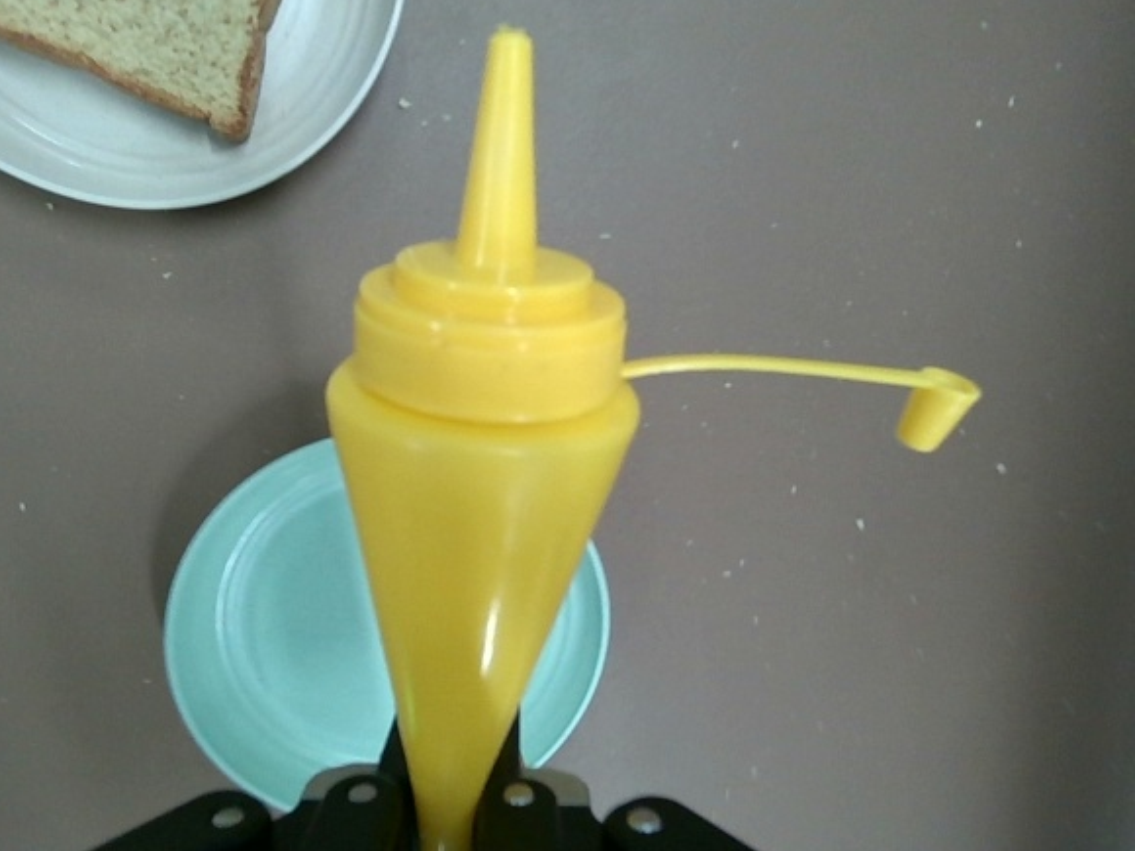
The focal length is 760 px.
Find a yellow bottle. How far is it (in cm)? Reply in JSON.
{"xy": [480, 402], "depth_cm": 10.4}
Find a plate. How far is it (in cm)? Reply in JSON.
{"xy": [42, 120], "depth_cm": 27.7}
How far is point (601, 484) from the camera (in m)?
0.12
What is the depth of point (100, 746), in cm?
35.5
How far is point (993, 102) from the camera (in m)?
0.36
